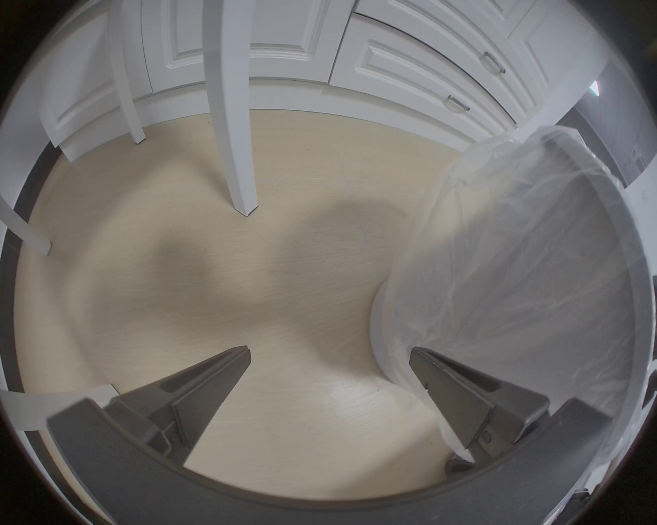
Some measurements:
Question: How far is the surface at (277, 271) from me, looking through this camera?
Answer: It's 8.4 in away.

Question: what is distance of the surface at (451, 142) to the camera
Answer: 20.2 in, roughly.

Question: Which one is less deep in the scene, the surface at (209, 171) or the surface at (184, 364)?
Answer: That's the surface at (184, 364).

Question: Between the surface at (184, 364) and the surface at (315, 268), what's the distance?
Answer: It's about 7.9 in.

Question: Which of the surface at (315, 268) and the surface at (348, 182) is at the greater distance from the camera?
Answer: The surface at (348, 182) is further away.

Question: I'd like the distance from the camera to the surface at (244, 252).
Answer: I'd say 8.3 in.

